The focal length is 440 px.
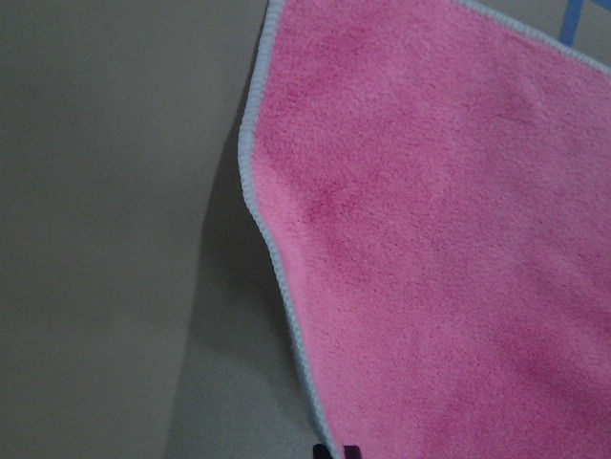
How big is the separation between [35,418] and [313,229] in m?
0.144

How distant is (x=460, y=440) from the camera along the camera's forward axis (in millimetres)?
217

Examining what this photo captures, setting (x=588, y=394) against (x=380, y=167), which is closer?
(x=380, y=167)

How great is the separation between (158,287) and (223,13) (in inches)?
4.81

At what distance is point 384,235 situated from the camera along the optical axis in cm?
21.7

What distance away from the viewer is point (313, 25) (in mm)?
200

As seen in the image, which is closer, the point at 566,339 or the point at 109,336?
the point at 109,336

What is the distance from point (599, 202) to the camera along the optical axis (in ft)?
0.840

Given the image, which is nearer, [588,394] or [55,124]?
[55,124]

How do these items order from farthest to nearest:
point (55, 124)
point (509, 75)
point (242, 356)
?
point (509, 75)
point (242, 356)
point (55, 124)

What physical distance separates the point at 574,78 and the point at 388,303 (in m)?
0.162

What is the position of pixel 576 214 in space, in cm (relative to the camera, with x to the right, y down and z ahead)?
(15.4, -1.0, 25.1)

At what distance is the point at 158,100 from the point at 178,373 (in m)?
0.120

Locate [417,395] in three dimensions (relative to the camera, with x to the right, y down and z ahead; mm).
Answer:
(54, 79, 214)

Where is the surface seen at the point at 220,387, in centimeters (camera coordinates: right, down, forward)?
(-4.0, 7.3, 20.7)

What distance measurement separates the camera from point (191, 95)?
19.1 cm

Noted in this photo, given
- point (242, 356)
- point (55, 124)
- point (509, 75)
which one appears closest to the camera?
point (55, 124)

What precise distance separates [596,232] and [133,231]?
25.2 cm

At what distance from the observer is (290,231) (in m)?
0.203

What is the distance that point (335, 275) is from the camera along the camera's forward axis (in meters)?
0.208

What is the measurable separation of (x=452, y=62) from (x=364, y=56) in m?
0.048

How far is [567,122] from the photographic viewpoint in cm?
24.4

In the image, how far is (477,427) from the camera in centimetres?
22.1
